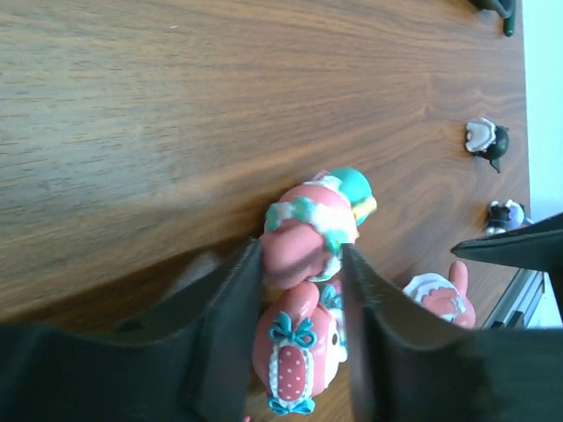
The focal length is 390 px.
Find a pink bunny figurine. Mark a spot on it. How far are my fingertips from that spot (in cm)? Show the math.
Where the fingertips would meet: at (300, 250), depth ≈ 14.8 cm
Pink bunny figurine: at (299, 348), depth ≈ 15.0 cm
Ahead = object depth - fingertip depth = 15.0 - 14.8 = 0.2 cm
Right of the fingertips ≈ -0.1 cm
Down from the fingertips ≈ 3.8 cm
Straight-line distance = sqrt(ahead^2 + right^2 + down^2) = sqrt(0.2^2 + (-0.1)^2 + 3.8^2) = 3.8 cm
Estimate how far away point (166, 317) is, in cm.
7.7
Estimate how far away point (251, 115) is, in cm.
17.6
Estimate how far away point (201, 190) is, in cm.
15.6
